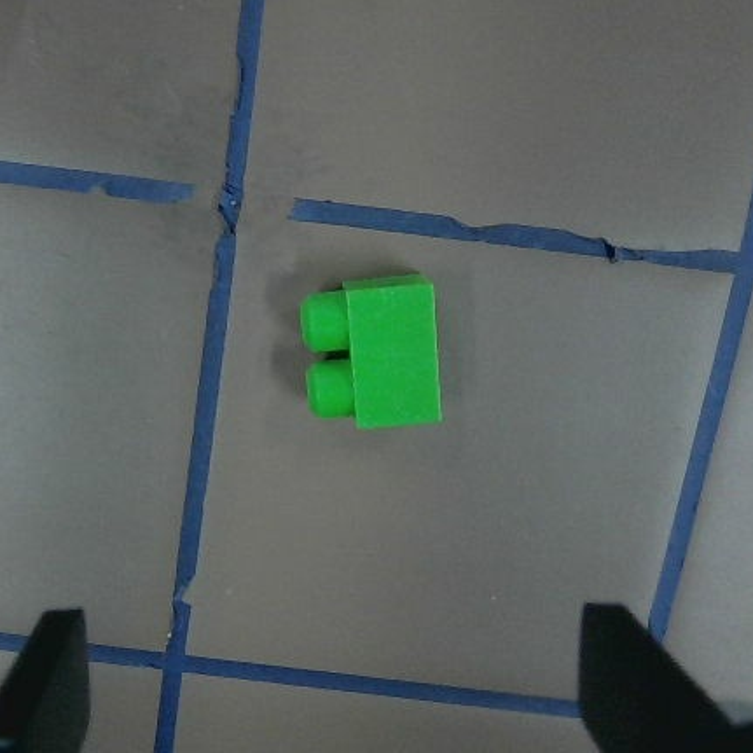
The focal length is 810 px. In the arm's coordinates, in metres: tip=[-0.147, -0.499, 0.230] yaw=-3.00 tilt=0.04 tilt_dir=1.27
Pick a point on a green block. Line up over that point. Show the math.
Green block: pixel (373, 325)
Where the gripper would land: (303, 395)
Error right in the picture ≈ 0.030 m
Error up in the picture ≈ 0.032 m
Picture right, in the arm's axes = (cos(yaw), sin(yaw)) = (cos(-3.00), sin(-3.00)) = (-0.990, -0.141)
Picture up, in the arm's axes = (-sin(yaw), cos(yaw)) = (0.141, -0.990)
Move = error right × picture right + error up × picture up = 0.030 × (-0.990, -0.141) + 0.032 × (0.141, -0.990) = (-0.025, -0.036) m
Goal = tip + move = (-0.147, -0.499) + (-0.025, -0.036) = (-0.172, -0.535) m
Length of the move = √((-0.025)² + (-0.036)²) = 0.044 m
Lined up before the move (within 0.02 m)? 0.044 ≥ 0.02, so no
